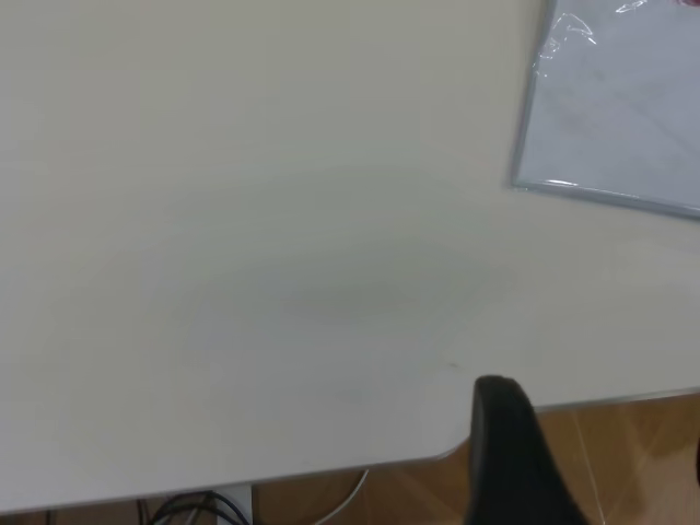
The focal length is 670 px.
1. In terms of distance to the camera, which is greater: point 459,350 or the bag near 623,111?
the bag near 623,111
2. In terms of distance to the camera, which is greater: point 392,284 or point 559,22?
point 559,22
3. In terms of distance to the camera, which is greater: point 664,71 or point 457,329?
point 664,71
